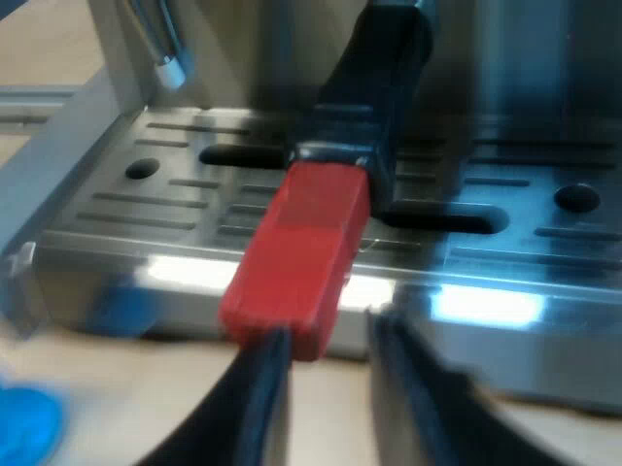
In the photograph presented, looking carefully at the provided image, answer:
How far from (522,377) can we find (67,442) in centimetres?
20.9

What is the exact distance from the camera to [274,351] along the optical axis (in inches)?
4.29

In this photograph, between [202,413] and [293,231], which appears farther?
[293,231]

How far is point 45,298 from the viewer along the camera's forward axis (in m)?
0.289

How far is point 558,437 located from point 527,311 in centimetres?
6.1

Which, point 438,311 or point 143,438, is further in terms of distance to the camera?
point 143,438

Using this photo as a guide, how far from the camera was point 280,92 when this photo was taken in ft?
1.071

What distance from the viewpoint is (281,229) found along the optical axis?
145 mm

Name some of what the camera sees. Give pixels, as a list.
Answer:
- handle (374, 87)
- slotted tray (146, 194)

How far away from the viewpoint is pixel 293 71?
1.033 ft

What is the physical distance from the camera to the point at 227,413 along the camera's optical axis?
0.092 m

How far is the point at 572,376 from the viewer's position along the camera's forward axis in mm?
232

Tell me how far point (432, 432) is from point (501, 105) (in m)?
0.260

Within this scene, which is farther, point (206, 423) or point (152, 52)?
point (152, 52)

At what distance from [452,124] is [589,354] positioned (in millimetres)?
145

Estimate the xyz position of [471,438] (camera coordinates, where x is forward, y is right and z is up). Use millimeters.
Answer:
(75, 19, -24)

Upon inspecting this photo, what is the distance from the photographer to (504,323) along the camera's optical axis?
8.83 inches

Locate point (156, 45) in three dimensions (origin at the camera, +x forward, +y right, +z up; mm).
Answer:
(315, -86, 105)
